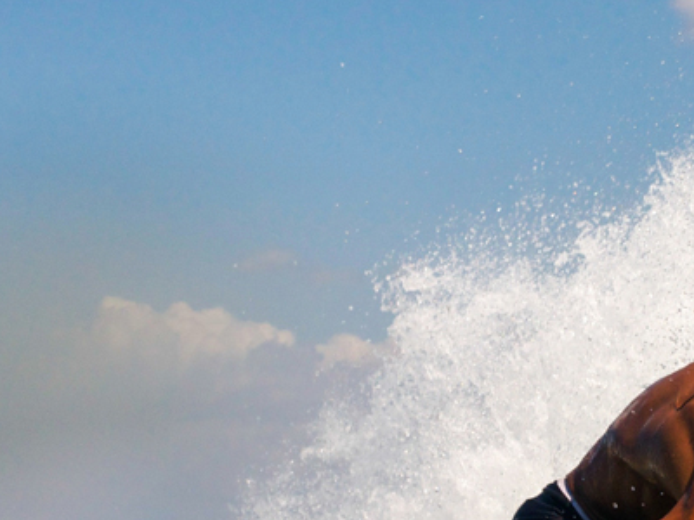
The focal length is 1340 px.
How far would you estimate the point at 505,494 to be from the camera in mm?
6533

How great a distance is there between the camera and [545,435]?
21.4 ft

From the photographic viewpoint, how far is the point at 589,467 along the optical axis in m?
3.25

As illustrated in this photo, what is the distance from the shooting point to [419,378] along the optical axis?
731cm

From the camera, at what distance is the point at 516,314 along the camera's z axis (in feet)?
23.4

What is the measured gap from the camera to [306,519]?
7532 millimetres

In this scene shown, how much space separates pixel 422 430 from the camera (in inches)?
278

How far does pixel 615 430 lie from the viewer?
10.3 feet

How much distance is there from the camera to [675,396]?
295cm
